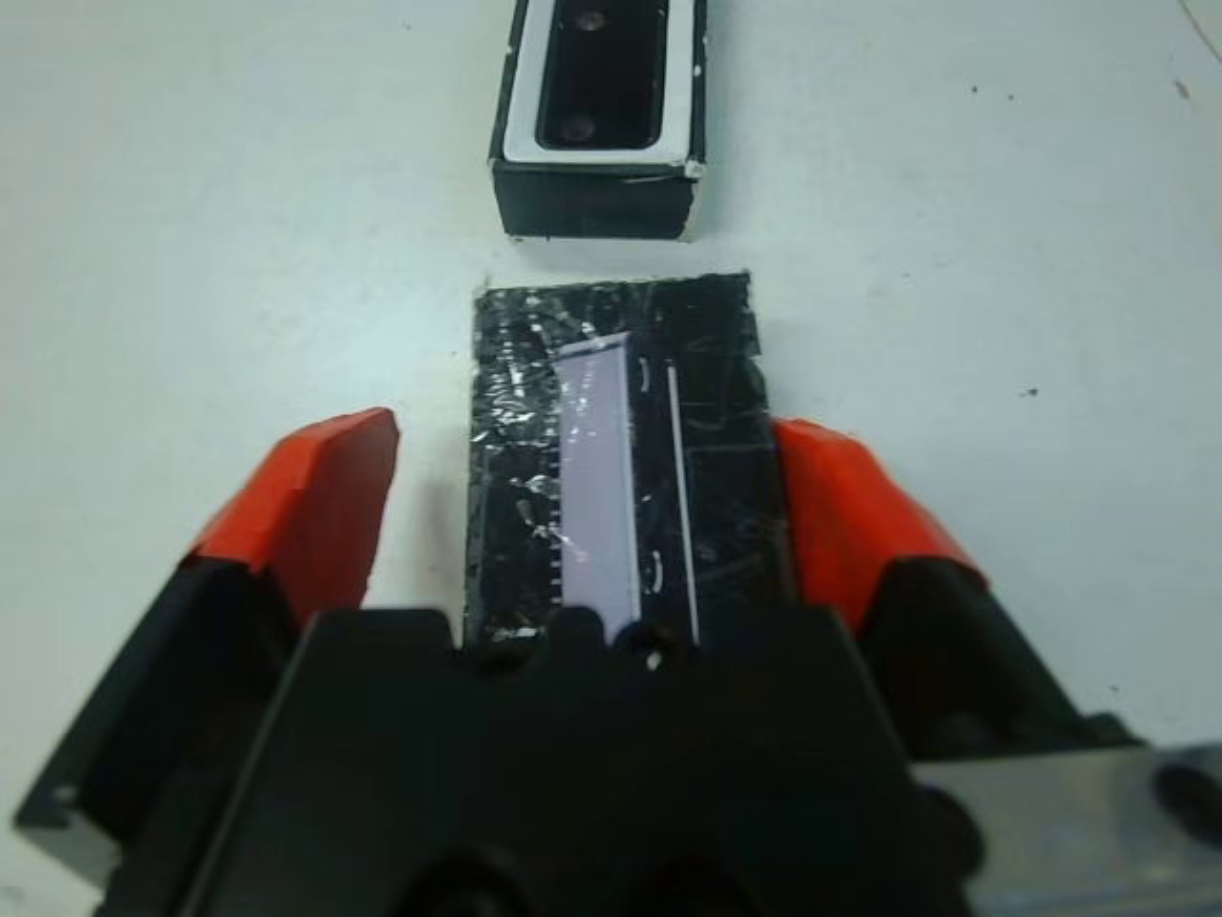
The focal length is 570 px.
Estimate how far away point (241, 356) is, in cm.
16.5
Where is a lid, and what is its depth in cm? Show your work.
Pixel: (623, 459)
Edge pixels: (470, 456), (774, 456)
Size in pixels = 774 − 470 = 304 px
Real size ≈ 5.7 cm
Distance from the camera = focal length × real size ÷ size in pixels = 570 × 5.7 ÷ 304 = 10.7 cm
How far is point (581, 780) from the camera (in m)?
0.05
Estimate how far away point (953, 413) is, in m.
0.13
